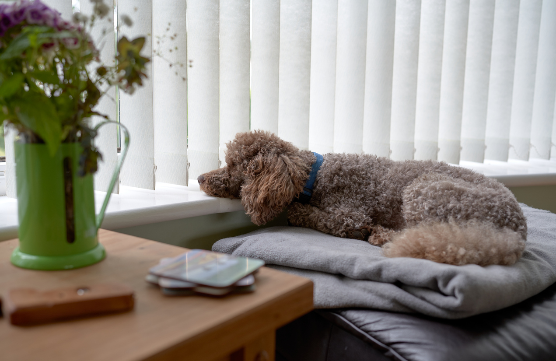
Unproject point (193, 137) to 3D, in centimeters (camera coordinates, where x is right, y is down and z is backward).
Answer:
(-26, -13, -126)

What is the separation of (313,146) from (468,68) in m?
0.92

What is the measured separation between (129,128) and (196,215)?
0.30 meters

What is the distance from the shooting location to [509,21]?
195 centimetres

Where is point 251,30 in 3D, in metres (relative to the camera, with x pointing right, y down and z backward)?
(-0.09, -0.48, -1.34)

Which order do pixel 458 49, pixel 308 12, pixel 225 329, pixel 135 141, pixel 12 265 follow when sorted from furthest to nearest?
pixel 458 49 → pixel 308 12 → pixel 135 141 → pixel 12 265 → pixel 225 329

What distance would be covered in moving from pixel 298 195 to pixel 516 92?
1.51 metres

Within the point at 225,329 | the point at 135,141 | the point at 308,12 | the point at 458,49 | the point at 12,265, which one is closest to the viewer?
the point at 225,329

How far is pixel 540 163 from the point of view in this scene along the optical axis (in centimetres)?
222

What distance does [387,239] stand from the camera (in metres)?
1.14

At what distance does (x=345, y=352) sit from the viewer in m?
0.81

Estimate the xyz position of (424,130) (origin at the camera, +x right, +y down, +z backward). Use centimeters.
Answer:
(64, -22, -181)

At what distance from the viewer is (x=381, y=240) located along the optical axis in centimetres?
114

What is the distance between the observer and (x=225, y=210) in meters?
1.23

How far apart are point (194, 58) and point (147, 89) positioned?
18 cm

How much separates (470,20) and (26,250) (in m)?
1.96

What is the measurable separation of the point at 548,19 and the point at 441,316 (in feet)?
6.70

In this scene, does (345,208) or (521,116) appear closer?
(345,208)

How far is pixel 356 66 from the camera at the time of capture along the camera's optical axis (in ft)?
5.16

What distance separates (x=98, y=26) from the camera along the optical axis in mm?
1024

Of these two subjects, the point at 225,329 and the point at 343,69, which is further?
the point at 343,69

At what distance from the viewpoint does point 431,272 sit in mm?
780

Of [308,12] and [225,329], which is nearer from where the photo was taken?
[225,329]
